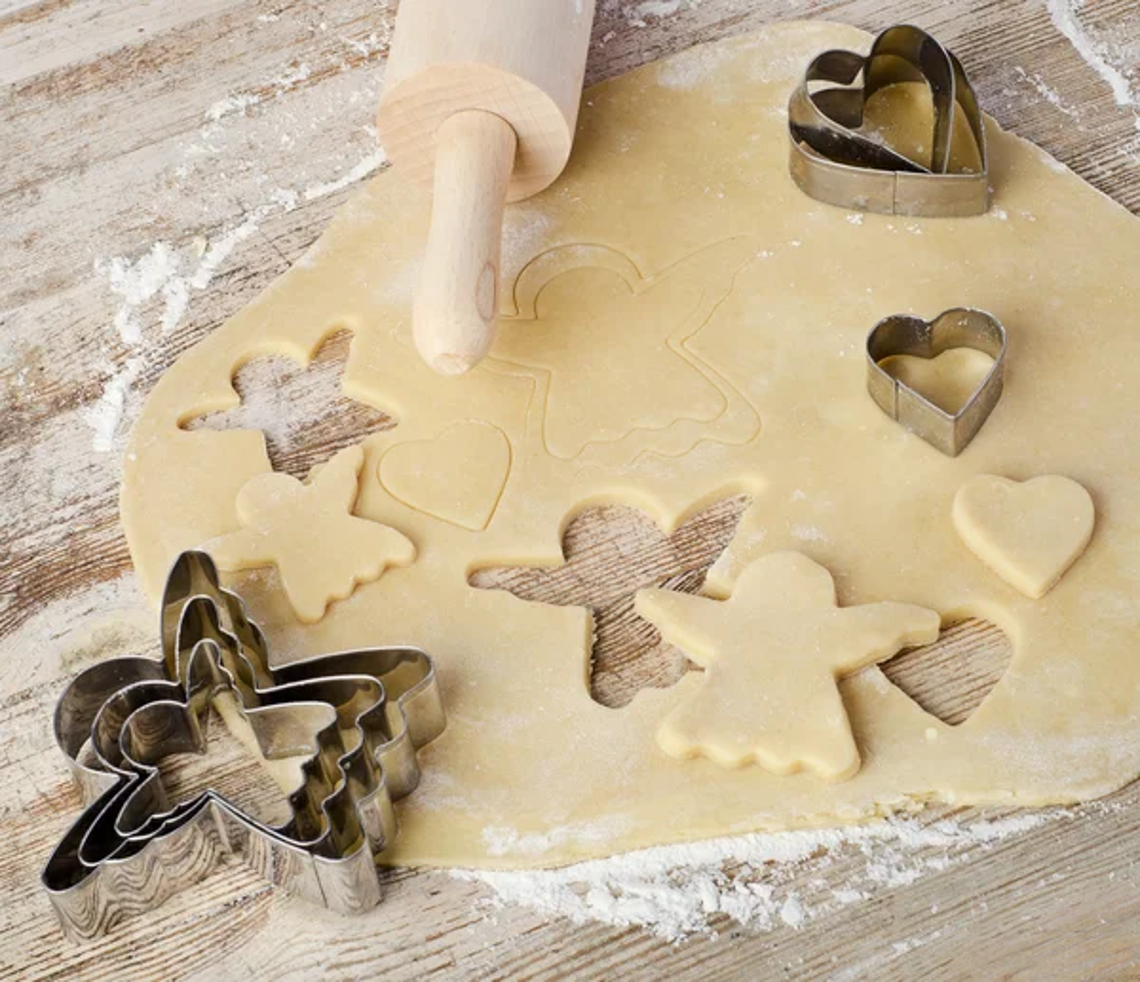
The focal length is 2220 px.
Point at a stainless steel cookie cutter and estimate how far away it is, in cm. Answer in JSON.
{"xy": [282, 726], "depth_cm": 63.6}
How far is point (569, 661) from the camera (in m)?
0.647
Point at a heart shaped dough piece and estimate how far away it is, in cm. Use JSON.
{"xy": [1025, 527], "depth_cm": 64.7}
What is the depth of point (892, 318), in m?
0.689
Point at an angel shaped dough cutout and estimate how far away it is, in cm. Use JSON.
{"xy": [778, 667], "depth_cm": 62.8}
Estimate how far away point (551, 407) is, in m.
0.698
